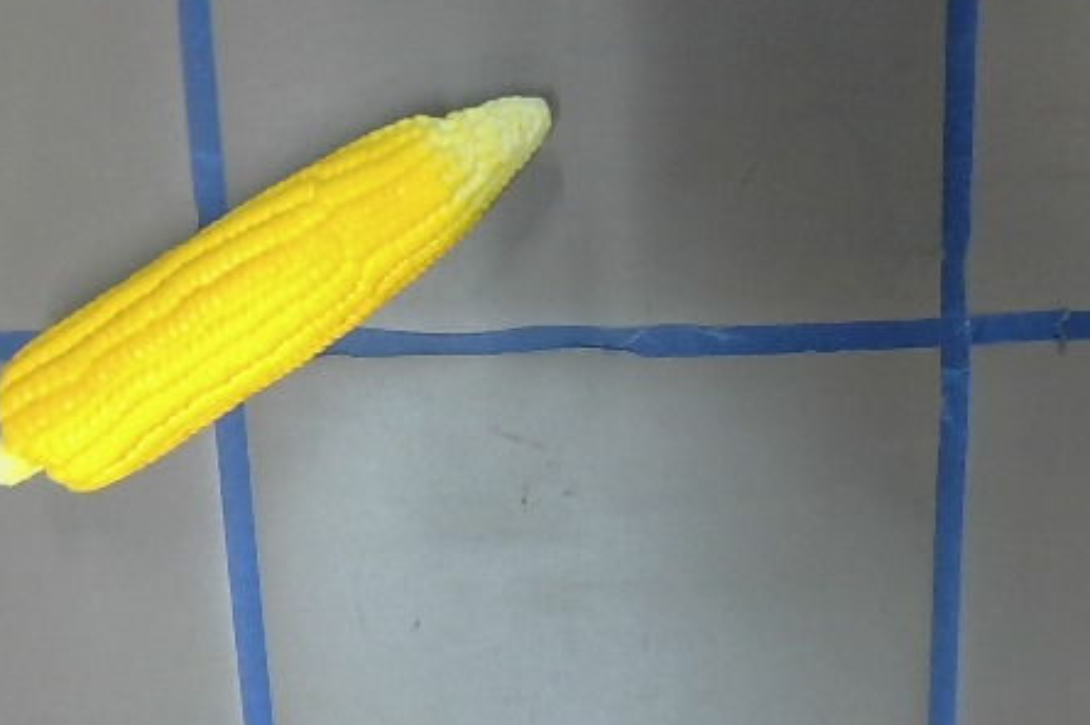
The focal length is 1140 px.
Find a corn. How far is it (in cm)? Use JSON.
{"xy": [123, 380], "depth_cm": 32.2}
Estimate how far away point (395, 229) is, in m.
0.33
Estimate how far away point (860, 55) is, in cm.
36.5
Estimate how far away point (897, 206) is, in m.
0.38
